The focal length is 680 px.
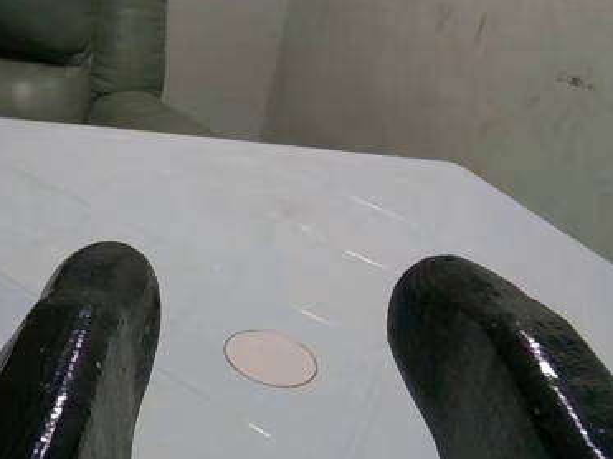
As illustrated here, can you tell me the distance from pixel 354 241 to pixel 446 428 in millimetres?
459

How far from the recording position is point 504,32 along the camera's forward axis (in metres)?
1.057

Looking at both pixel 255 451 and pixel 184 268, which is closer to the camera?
pixel 255 451

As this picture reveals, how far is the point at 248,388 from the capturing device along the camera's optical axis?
1.086 ft

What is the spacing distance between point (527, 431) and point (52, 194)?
48.2 centimetres

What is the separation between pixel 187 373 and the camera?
1.080 feet

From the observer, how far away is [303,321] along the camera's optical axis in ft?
1.332

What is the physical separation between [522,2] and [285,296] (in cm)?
78.4

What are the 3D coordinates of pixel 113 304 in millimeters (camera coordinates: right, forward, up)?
(-22, 75, -9)

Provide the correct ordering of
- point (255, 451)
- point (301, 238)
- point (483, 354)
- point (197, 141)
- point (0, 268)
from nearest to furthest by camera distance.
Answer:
point (483, 354)
point (255, 451)
point (0, 268)
point (301, 238)
point (197, 141)

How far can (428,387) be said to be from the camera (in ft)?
0.312

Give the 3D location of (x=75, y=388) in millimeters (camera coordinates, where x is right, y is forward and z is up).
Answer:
(-22, 62, -15)

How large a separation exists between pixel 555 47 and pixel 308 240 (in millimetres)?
618

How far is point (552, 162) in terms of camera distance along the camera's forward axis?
3.166 feet

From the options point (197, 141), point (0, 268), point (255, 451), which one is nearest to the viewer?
point (255, 451)

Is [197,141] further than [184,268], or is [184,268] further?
[197,141]

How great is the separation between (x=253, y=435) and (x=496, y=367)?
0.793ft

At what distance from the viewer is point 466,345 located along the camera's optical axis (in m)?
0.084

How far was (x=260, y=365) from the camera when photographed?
35.2 centimetres

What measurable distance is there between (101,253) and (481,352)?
0.171 ft

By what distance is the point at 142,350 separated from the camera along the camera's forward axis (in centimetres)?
9.1

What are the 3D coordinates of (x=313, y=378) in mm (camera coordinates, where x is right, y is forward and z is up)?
(3, 353, -78)

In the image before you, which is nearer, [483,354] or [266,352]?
[483,354]
